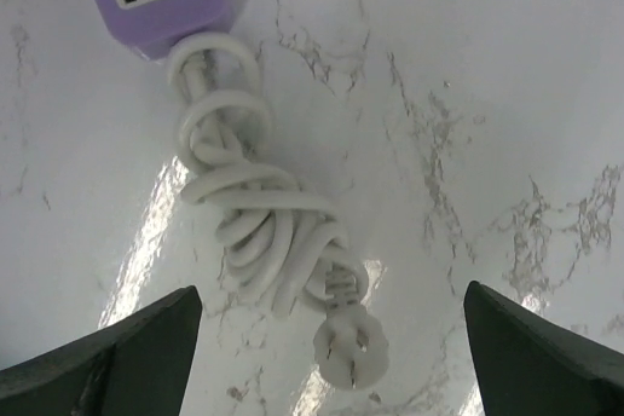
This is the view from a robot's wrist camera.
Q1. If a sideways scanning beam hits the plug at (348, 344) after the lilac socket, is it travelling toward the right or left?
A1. right

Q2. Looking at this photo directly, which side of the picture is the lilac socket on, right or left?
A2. left

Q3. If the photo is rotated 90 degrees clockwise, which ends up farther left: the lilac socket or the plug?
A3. the plug

